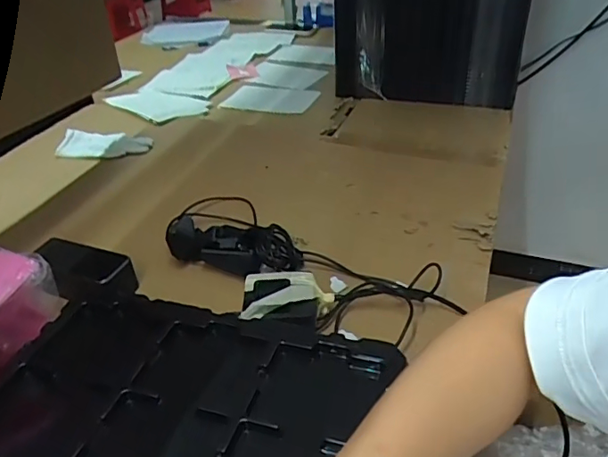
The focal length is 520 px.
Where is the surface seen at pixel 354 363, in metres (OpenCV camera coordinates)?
(0.043, 0.115, 0.440)

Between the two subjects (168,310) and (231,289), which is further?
(231,289)

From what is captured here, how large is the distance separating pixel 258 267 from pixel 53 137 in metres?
0.542

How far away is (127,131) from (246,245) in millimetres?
503

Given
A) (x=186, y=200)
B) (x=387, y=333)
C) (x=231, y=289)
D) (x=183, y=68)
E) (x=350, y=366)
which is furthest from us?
(x=183, y=68)

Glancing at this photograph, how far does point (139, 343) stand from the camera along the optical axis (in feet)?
1.558

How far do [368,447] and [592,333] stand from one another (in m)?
0.145

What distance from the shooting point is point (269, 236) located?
2.240 feet

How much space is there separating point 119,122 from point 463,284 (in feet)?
2.475

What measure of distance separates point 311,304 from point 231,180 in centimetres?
37.7

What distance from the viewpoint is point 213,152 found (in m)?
0.930

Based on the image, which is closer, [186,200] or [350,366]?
[350,366]

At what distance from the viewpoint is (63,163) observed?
0.936 meters

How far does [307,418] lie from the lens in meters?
0.400

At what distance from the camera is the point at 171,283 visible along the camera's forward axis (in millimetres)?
666

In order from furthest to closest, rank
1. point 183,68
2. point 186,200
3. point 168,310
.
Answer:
point 183,68 → point 186,200 → point 168,310

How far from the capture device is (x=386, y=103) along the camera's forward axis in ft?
3.358

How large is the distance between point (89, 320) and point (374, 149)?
0.569 metres

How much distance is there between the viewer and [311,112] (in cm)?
104.1

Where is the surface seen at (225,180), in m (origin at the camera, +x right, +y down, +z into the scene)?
(-0.131, -0.080, 0.867)

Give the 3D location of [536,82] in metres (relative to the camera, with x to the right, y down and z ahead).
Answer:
(0.570, -0.358, 1.266)

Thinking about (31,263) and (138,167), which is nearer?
(31,263)

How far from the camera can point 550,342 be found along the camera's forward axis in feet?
1.050
